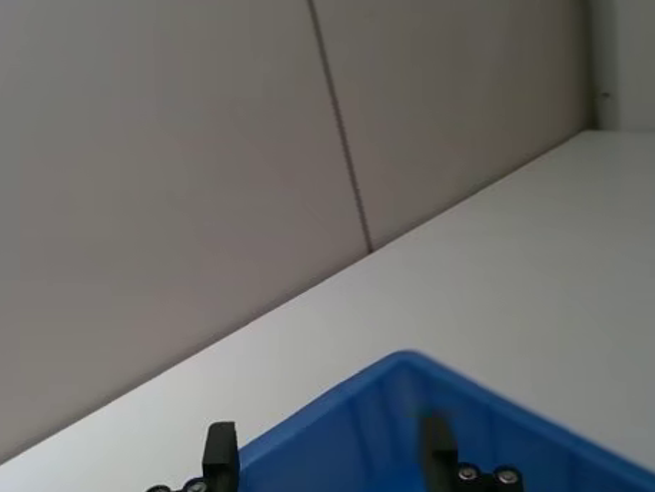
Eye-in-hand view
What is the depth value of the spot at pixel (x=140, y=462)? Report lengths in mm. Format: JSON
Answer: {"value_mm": 403}
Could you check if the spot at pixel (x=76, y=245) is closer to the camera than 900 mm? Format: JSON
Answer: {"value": true}
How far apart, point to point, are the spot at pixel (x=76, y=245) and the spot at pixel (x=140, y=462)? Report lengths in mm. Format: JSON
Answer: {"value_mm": 178}
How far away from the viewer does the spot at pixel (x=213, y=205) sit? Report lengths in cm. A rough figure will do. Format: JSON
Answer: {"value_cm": 51}
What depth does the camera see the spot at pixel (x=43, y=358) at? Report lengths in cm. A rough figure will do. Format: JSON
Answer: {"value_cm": 45}
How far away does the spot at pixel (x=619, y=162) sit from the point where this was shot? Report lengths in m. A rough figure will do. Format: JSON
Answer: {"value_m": 0.69}
